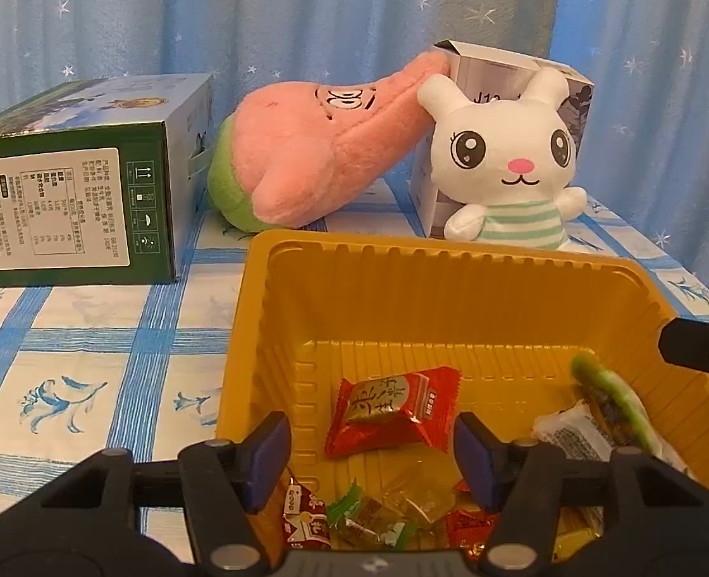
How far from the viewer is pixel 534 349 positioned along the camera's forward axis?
31.6cm

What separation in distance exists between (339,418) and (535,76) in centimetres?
31.7

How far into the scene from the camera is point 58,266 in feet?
1.047

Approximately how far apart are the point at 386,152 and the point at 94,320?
0.279 metres

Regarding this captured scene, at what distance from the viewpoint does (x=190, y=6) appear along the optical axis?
0.566m

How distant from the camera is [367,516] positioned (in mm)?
194

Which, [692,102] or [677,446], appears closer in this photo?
[677,446]

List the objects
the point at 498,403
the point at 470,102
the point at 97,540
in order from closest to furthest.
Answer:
1. the point at 97,540
2. the point at 498,403
3. the point at 470,102

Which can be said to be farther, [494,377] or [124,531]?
[494,377]

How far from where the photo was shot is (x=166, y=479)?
0.284 feet

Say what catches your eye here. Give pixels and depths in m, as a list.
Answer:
- green box (71,198): 0.296 m
- yellow plastic tray (437,287): 0.292 m
- green-edged snack packet (615,407): 0.246 m
- white bunny plush (507,166): 0.331 m
- pink plush (317,160): 0.365 m
- red packet (393,413): 0.220 m

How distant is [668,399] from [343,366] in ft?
0.687

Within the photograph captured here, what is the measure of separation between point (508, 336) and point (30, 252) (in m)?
0.367

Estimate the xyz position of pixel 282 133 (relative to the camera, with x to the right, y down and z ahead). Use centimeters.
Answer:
(-6.0, -12.8, 37.6)

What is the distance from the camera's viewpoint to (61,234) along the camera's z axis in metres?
0.307

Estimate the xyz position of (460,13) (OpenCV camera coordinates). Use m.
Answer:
(0.124, -0.333, 0.492)

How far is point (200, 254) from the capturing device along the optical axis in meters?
0.388

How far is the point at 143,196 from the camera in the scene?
0.307 m
